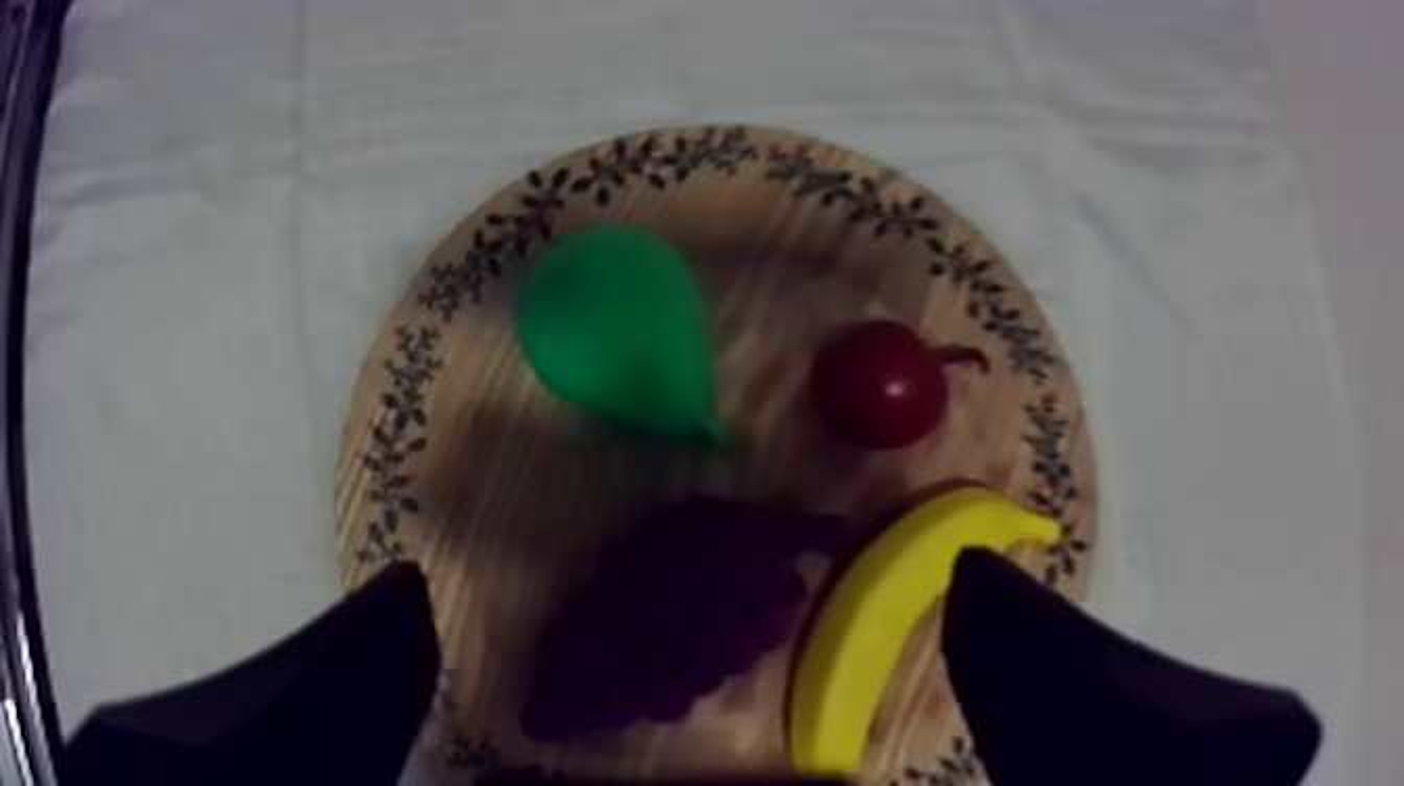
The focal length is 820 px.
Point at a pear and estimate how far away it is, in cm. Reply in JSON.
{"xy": [617, 331], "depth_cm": 25.4}
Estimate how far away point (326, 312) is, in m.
0.289
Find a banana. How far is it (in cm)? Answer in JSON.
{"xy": [888, 628], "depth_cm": 27.7}
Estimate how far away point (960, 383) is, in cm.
32.1
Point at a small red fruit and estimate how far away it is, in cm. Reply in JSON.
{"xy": [882, 385], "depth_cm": 27.9}
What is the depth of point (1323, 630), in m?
0.347
